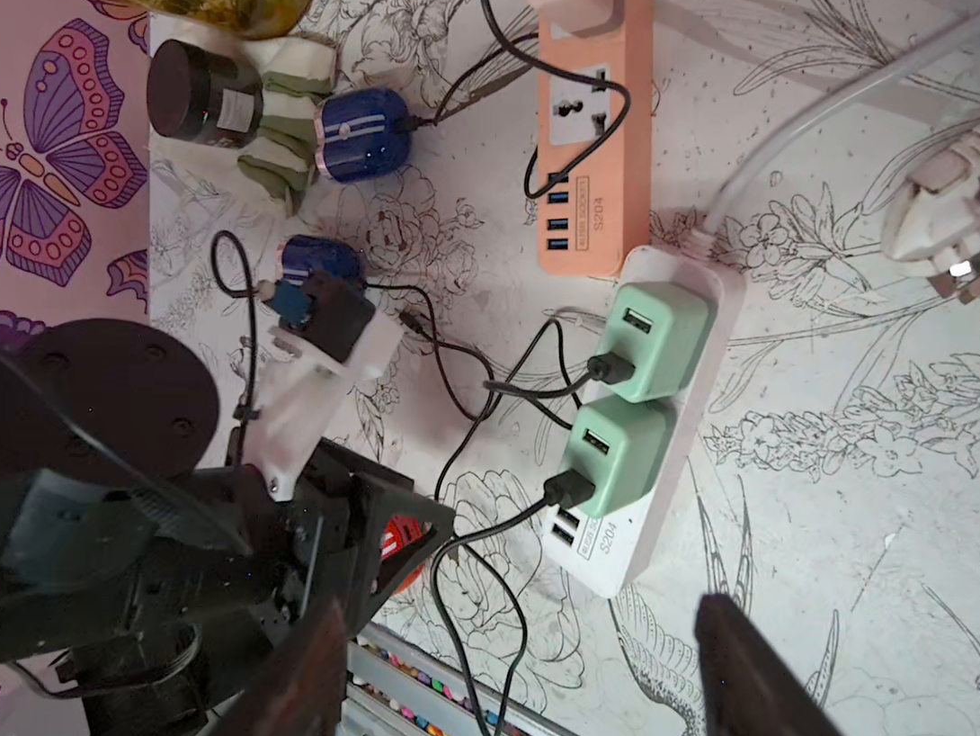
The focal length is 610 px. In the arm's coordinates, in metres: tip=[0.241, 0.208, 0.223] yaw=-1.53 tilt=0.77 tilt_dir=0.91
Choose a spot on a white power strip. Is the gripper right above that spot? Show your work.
White power strip: at (608, 555)
Spot straight below the gripper: (814, 414)
Error right in the picture ≈ -0.085 m
Error up in the picture ≈ -0.069 m
Picture right, in the arm's axes = (cos(yaw), sin(yaw)) = (cos(-1.53), sin(-1.53)) = (0.041, -0.999)
Picture up, in the arm's axes = (-sin(yaw), cos(yaw)) = (0.999, 0.041)
Move = error right × picture right + error up × picture up = -0.085 × (0.041, -0.999) + (-0.069) × (0.999, 0.041) = (-0.072, 0.082) m
Goal = tip + move = (0.241, 0.208) + (-0.072, 0.082) = (0.169, 0.290) m
Distance to move = √((-0.072)² + 0.082²) = 0.109 m
Lined up (within 0.02 m)? 0.109 ≥ 0.02, so no
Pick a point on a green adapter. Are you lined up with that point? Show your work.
Green adapter: at (619, 435)
Spot straight below the gripper: (814, 414)
Error right in the picture ≈ -0.055 m
Error up in the picture ≈ -0.003 m
Picture right, in the arm's axes = (cos(yaw), sin(yaw)) = (cos(-1.53), sin(-1.53)) = (0.041, -0.999)
Picture up, in the arm's axes = (-sin(yaw), cos(yaw)) = (0.999, 0.041)
Move = error right × picture right + error up × picture up = -0.055 × (0.041, -0.999) + (-0.003) × (0.999, 0.041) = (-0.005, 0.055) m
Goal = tip + move = (0.241, 0.208) + (-0.005, 0.055) = (0.236, 0.263) m
Distance to move = √((-0.005)² + 0.055²) = 0.055 m
Lined up (within 0.02 m)? 0.055 ≥ 0.02, so no
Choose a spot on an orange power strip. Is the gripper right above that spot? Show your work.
Orange power strip: at (596, 210)
Spot straight below the gripper: (814, 414)
Error right in the picture ≈ -0.090 m
Error up in the picture ≈ 0.087 m
Picture right, in the arm's axes = (cos(yaw), sin(yaw)) = (cos(-1.53), sin(-1.53)) = (0.041, -0.999)
Picture up, in the arm's axes = (-sin(yaw), cos(yaw)) = (0.999, 0.041)
Move = error right × picture right + error up × picture up = -0.090 × (0.041, -0.999) + 0.087 × (0.999, 0.041) = (0.083, 0.093) m
Goal = tip + move = (0.241, 0.208) + (0.083, 0.093) = (0.324, 0.301) m
Distance to move = √(0.083² + 0.093²) = 0.125 m
Lined up (within 0.02 m)? 0.125 ≥ 0.02, so no
